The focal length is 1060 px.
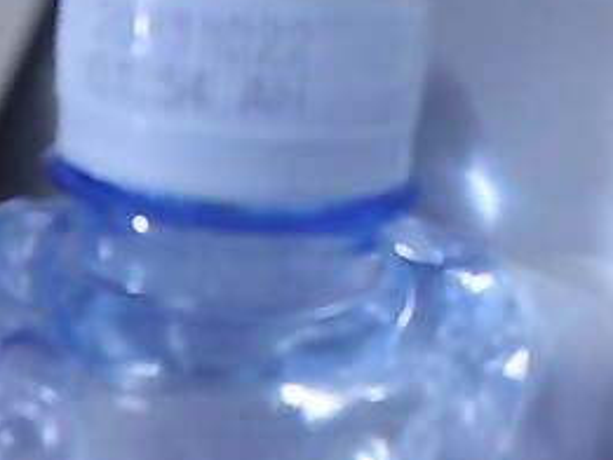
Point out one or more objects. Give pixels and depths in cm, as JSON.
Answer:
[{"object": "bottle", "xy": [228, 428], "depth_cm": 7.4}]

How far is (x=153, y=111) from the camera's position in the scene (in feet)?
0.26

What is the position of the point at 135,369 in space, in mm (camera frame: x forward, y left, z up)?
(75, 12, -10)

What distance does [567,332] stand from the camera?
10.4cm

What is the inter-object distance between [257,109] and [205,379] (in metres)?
0.02

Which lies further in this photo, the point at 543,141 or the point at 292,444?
the point at 543,141

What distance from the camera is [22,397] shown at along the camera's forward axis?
76mm

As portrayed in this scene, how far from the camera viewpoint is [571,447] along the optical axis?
4.19 inches

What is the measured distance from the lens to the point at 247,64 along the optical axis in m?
0.08

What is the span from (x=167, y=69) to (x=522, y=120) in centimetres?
4.0

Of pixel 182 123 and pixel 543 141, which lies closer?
pixel 182 123

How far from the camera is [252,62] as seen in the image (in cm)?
7.8

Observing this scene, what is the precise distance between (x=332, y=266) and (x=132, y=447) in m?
0.02

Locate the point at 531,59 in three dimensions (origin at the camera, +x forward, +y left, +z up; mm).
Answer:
(101, -22, 16)

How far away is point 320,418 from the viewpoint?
3.00 inches

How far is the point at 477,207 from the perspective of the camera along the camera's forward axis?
0.11 m

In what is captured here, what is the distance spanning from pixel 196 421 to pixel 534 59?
0.161ft
